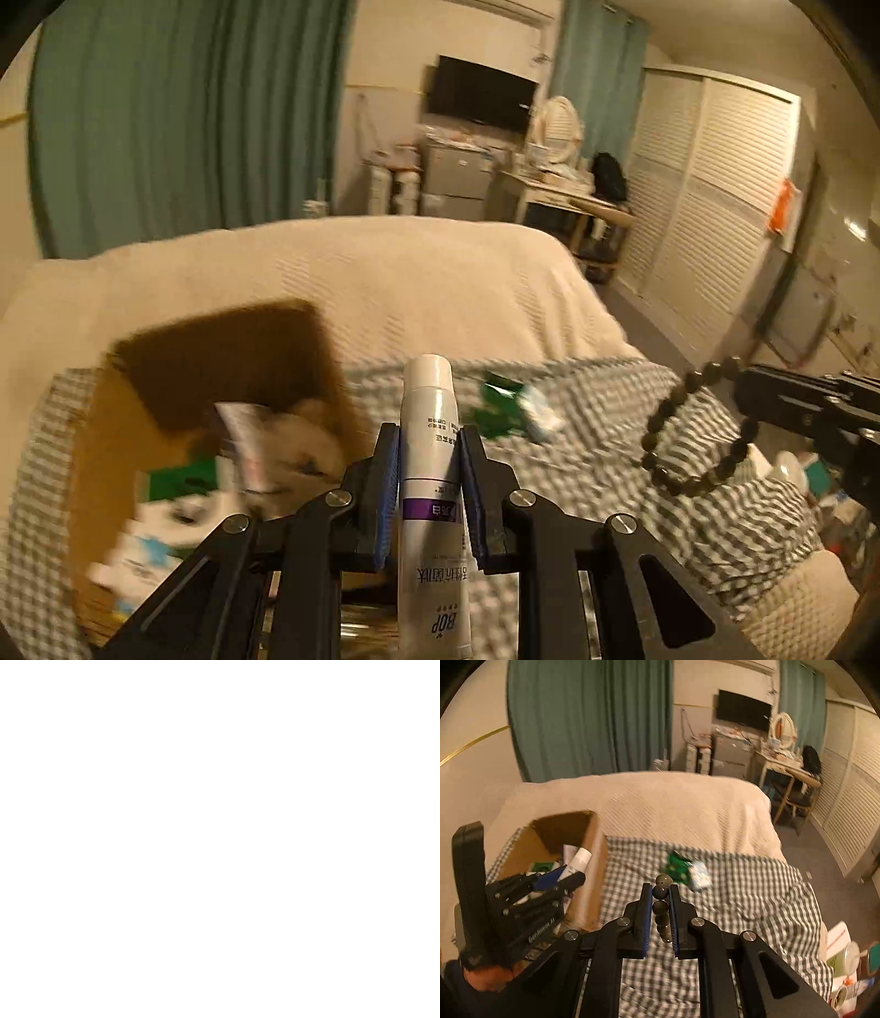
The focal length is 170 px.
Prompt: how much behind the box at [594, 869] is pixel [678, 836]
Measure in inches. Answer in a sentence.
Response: Pixel [678, 836] sits 6.8 inches further back.

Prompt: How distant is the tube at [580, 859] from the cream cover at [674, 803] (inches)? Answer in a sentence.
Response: The distance is about 16.5 inches.

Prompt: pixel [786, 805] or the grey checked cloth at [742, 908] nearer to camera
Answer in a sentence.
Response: The grey checked cloth at [742, 908] is nearer.

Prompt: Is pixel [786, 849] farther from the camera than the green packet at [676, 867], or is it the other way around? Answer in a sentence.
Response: The farther one is pixel [786, 849].

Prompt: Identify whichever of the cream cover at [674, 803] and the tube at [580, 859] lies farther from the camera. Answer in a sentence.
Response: The cream cover is further.

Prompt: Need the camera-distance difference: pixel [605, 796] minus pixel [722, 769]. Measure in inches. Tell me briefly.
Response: Around -44.2 inches, I think.

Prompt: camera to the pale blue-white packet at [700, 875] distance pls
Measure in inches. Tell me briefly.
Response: Roughly 15.9 inches from the viewpoint.

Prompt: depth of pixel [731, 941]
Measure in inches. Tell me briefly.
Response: Depth: 2.5 inches.

